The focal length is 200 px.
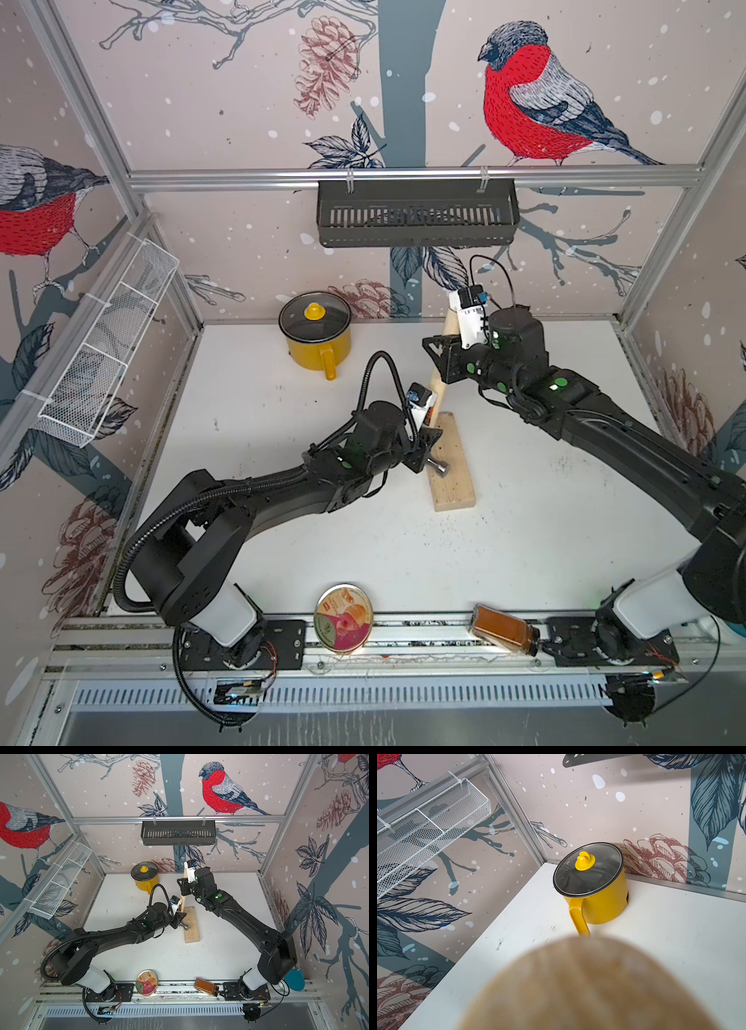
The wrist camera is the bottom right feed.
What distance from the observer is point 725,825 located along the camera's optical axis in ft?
1.14

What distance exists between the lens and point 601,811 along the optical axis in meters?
0.52

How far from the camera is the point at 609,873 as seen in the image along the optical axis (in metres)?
0.42

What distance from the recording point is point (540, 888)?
0.70 meters

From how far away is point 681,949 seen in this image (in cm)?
36.9

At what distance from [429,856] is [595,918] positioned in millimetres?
432

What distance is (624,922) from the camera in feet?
1.53

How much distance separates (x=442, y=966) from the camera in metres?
0.69

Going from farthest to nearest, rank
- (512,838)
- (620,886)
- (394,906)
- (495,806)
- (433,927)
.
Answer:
(512,838) → (495,806) → (433,927) → (394,906) → (620,886)

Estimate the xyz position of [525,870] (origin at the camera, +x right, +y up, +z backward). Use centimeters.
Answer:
(-13.7, 7.6, -82.2)

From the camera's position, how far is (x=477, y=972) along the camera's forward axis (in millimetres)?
577

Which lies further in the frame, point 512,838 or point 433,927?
point 512,838

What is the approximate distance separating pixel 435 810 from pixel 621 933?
54.0cm

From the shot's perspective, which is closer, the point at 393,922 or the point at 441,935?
the point at 393,922

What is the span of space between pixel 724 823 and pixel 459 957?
2.671ft

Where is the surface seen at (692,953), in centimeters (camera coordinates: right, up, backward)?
(25.8, -11.2, -35.4)

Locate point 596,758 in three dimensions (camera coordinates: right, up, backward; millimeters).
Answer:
(49, 168, -270)

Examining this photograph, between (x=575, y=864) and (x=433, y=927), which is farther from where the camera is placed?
(x=433, y=927)

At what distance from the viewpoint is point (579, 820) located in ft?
1.94

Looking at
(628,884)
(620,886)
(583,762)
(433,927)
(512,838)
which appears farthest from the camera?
(512,838)

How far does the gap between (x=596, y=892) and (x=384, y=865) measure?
476 millimetres

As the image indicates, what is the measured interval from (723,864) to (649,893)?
0.556 feet

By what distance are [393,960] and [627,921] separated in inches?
24.80
